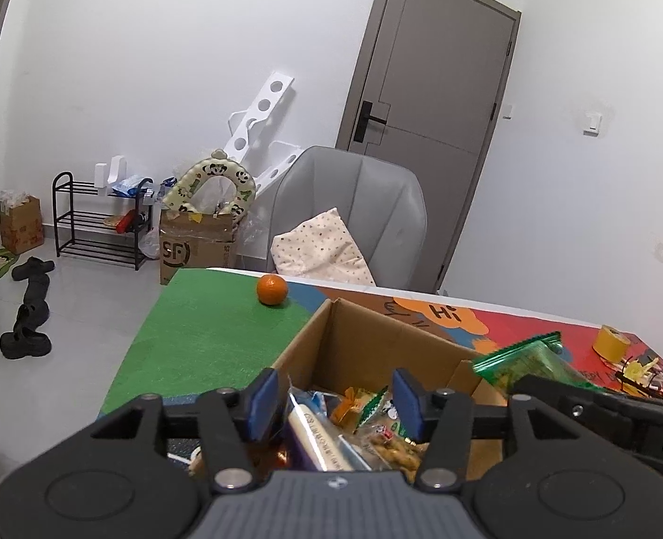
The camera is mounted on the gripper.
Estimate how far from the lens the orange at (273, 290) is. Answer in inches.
17.9 inches
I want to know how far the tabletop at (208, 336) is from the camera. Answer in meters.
0.373 meters
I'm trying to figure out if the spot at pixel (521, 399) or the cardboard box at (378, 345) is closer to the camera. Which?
the spot at pixel (521, 399)
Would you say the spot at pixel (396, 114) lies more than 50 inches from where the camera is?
yep
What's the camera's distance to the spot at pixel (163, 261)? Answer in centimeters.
166.0 centimeters
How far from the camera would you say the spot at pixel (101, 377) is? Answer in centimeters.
108.9 centimeters
